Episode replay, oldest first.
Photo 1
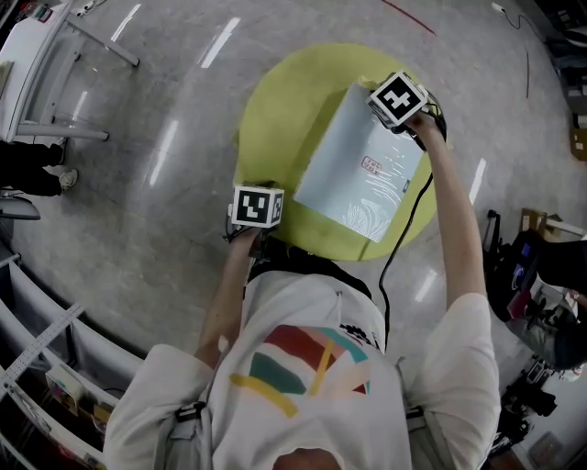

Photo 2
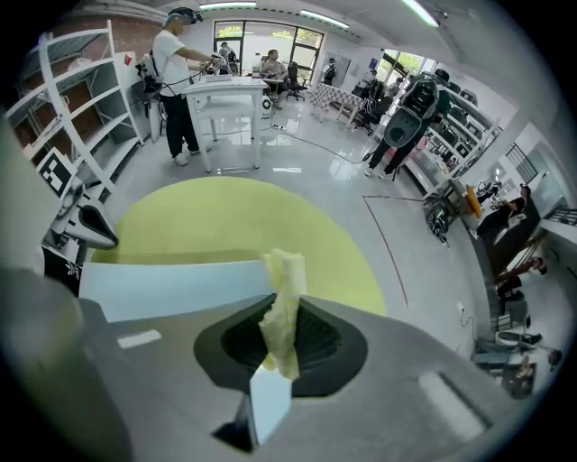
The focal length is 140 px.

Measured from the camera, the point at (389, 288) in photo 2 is 95 centimeters away.
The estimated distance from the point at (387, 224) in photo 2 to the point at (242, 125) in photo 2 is 243 centimeters.
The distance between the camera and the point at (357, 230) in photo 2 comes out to 117 centimeters.
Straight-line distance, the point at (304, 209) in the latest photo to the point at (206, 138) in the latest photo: 209 centimeters.
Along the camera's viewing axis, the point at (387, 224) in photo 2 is 129 centimeters out.
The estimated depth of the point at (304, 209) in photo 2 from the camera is 26 centimeters.
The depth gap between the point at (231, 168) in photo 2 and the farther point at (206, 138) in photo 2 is 24 centimeters.
